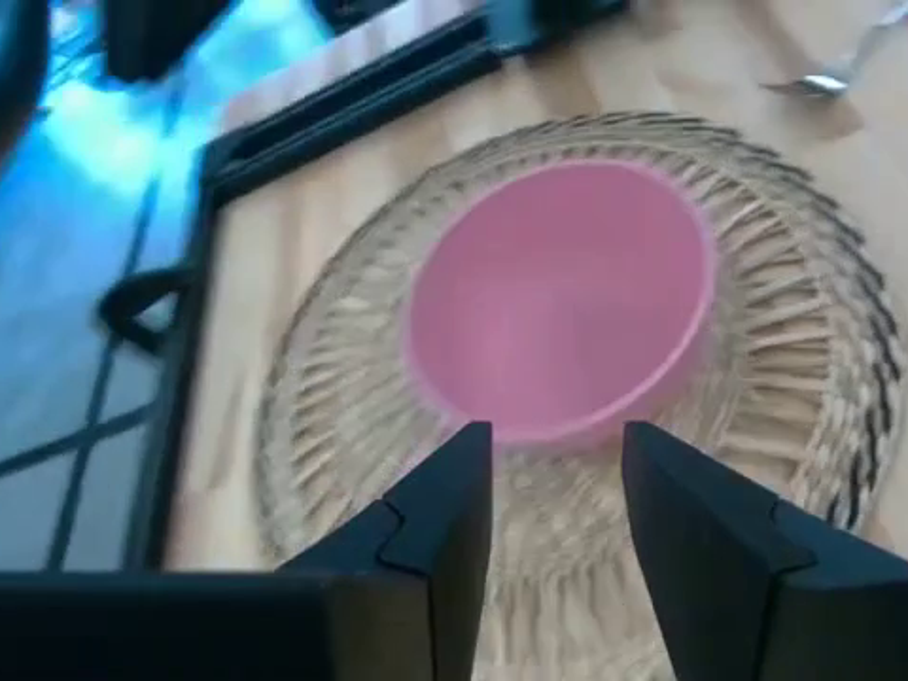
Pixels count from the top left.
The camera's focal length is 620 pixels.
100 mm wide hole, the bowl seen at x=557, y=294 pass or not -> Nope.
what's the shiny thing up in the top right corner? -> a metal utensil, partly in view
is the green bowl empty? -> it's empty, but it's pink
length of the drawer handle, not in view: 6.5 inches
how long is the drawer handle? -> the drawer handle is 6.5 inches long.
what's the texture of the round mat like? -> it's woven from straw-like strands, with a dark braided pattern along its edge.
